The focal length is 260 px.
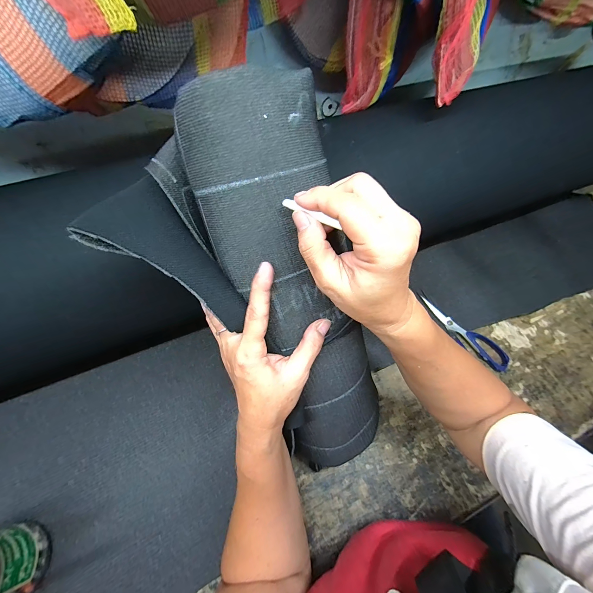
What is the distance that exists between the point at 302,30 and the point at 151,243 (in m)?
0.352

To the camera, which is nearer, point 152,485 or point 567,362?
point 152,485

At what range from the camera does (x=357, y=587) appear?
22.6cm

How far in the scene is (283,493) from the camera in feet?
0.823

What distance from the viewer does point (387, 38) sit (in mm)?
316

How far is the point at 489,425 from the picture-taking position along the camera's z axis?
25.0 cm

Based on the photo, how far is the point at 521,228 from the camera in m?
0.597

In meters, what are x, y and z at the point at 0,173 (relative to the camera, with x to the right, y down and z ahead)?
(-0.409, -0.170, 0.359)

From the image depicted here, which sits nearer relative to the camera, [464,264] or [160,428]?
[160,428]

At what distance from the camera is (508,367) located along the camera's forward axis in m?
0.451

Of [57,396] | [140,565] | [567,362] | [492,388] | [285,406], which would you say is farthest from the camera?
[567,362]

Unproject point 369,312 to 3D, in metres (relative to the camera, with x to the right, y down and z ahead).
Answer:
(0.050, 0.011, 0.178)

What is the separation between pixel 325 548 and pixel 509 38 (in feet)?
2.961

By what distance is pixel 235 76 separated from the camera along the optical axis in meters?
0.153

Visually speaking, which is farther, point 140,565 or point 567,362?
point 567,362

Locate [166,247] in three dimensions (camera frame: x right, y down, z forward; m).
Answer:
(-0.091, -0.034, 0.182)

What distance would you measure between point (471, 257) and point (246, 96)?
556 millimetres

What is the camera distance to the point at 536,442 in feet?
0.720

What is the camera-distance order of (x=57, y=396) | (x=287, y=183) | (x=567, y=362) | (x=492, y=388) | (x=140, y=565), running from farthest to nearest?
(x=567, y=362)
(x=57, y=396)
(x=140, y=565)
(x=492, y=388)
(x=287, y=183)

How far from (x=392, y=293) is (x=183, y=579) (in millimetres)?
417

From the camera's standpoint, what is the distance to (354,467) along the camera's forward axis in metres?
0.373

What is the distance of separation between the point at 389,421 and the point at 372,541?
15.8 cm

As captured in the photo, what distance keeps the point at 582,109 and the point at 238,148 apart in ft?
2.584
